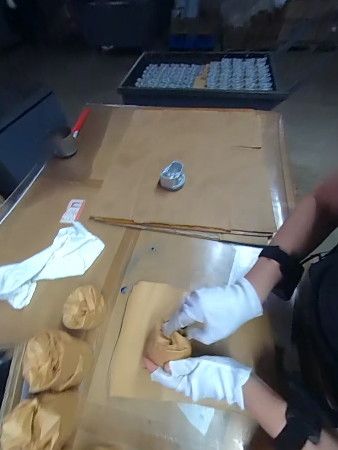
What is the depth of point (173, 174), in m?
0.62
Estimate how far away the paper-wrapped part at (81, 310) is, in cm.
45.0
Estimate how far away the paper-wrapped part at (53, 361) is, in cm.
37.4
